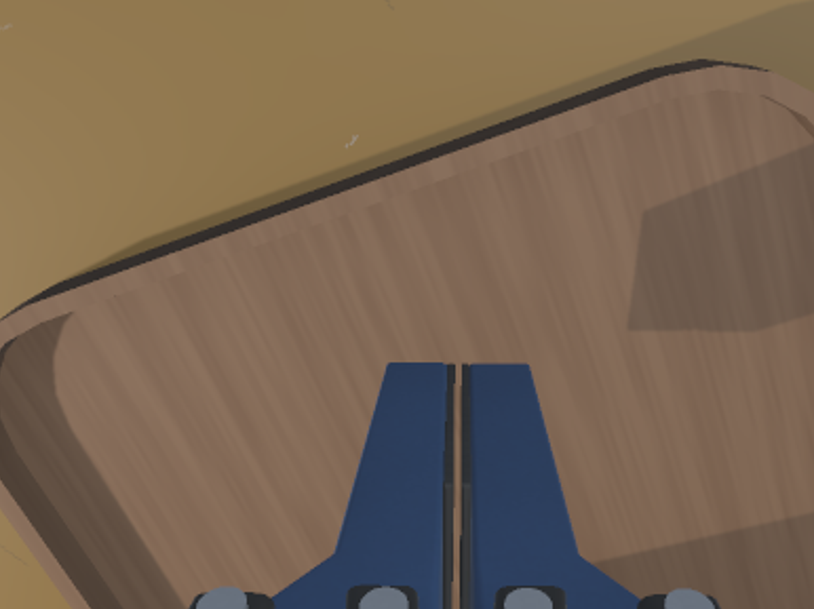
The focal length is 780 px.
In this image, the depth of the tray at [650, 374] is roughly 15 cm.
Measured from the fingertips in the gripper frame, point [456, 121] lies 0 cm to the left, 4 cm up and 3 cm forward.
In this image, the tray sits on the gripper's right.
